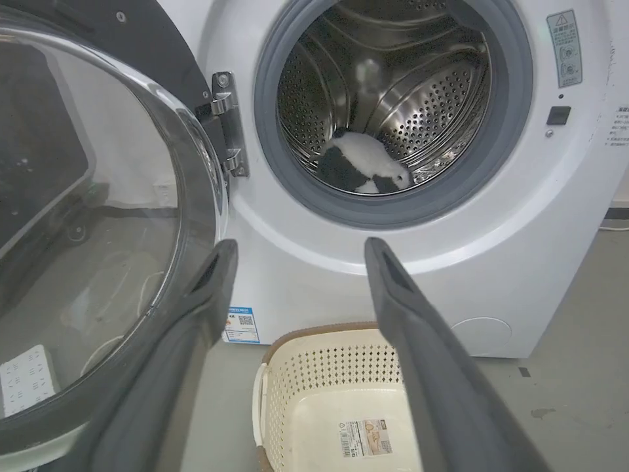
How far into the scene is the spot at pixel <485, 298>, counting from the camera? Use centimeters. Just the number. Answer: 53.4
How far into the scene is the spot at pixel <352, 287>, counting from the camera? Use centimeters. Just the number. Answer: 54.9
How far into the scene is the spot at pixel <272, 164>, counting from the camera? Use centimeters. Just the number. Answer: 45.4
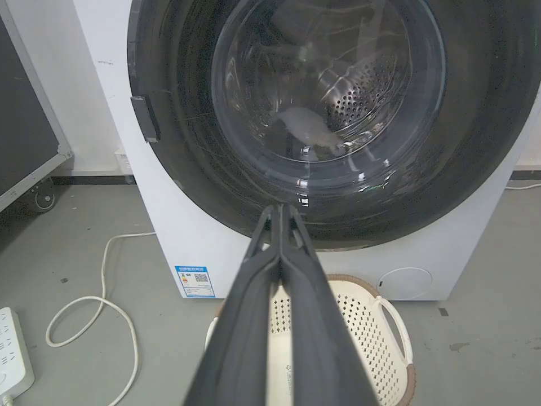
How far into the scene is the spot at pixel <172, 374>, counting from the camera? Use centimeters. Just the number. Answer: 55.9
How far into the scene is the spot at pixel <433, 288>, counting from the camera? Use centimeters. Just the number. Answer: 57.5
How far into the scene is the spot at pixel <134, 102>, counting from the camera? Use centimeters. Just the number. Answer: 35.4
